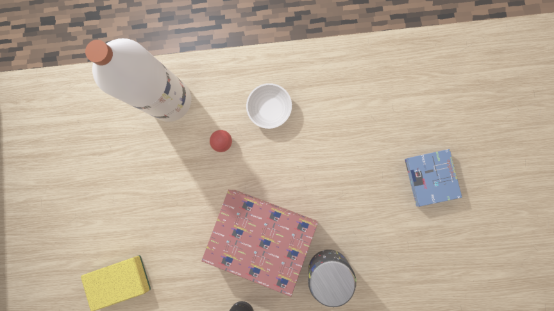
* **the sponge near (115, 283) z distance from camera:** 83.5 cm
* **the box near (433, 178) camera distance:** 82.1 cm
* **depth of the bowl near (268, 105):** 87.6 cm
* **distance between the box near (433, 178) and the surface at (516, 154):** 16.8 cm
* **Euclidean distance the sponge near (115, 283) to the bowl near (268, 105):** 43.9 cm
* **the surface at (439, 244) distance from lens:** 83.7 cm
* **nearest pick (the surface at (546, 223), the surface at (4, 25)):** The surface at (546, 223)
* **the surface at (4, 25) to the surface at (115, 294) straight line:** 123.8 cm
